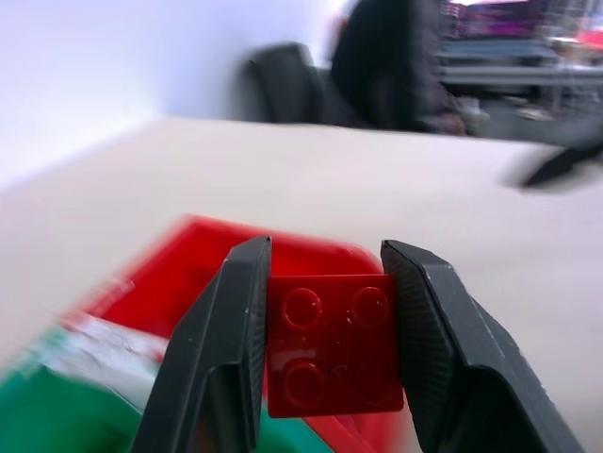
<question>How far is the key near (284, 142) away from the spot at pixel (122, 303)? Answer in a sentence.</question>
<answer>I'd need a view that shows the key, and this one doesn't.</answer>
